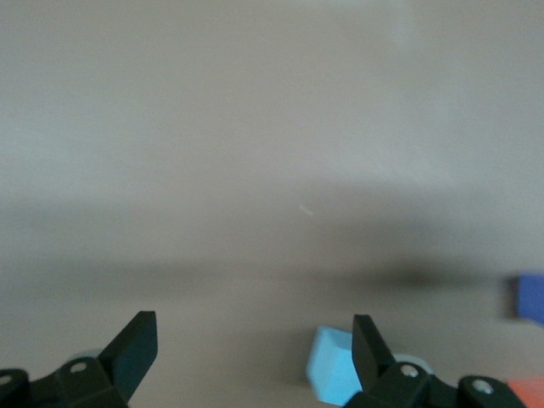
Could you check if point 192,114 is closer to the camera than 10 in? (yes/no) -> No
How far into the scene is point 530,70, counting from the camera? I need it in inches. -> 16.2 in
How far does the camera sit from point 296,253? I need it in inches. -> 15.2 in
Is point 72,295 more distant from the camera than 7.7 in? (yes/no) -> Yes
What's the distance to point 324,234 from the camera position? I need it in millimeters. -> 388 mm
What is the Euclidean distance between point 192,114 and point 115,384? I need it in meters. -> 0.305 m
